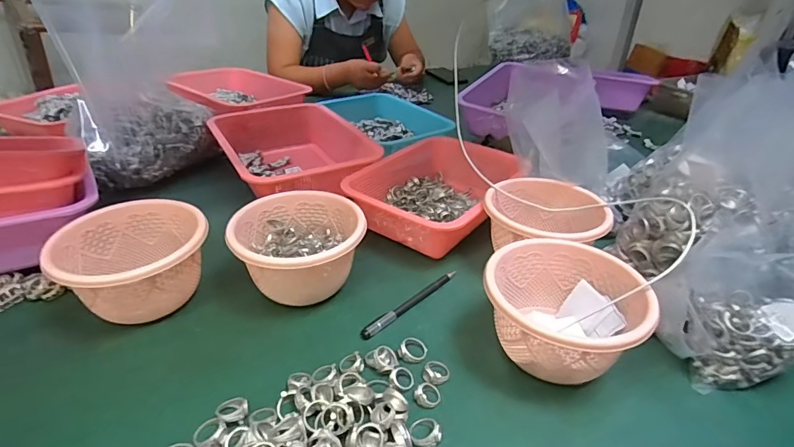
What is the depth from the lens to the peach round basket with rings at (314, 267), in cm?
50.3
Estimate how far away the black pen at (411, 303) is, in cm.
48.8
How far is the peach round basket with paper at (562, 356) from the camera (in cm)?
41.8
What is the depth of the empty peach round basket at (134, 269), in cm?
46.8
